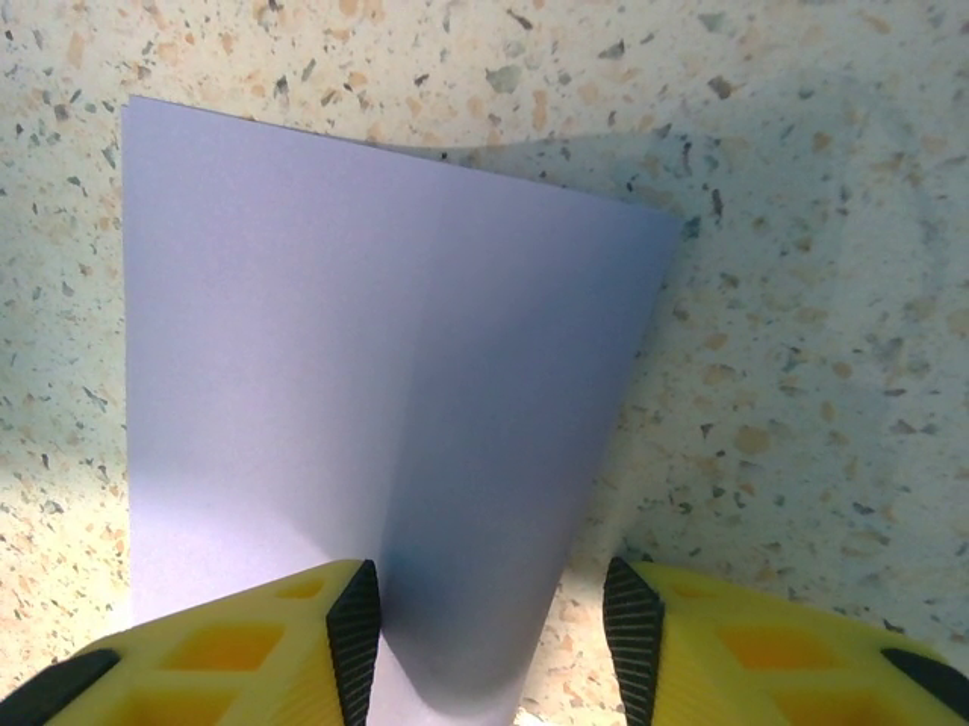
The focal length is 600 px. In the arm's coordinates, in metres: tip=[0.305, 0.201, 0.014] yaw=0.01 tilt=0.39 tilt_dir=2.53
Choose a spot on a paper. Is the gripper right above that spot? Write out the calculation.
Paper: pixel (382, 341)
Spot straight below the gripper: (501, 577)
Gap right in the image ≈ -0.019 m
Gap up in the image ≈ 0.038 m
Image right, in the arm's axes = (cos(yaw), sin(yaw)) = (cos(0.01), sin(0.01)) = (1.000, 0.010)
Image up, in the arm's axes = (-sin(yaw), cos(yaw)) = (-0.010, 1.000)
Move = gap right × image right + gap up × image up = -0.019 × (1.000, 0.010) + 0.038 × (-0.010, 1.000) = (-0.019, 0.038) m
Target = tip + move = (0.305, 0.201) + (-0.019, 0.038) = (0.286, 0.239) m
Distance to move = √((-0.019)² + 0.038²) = 0.042 m
Lined up (within 0.02 m)? 0.042 ≥ 0.02, so no
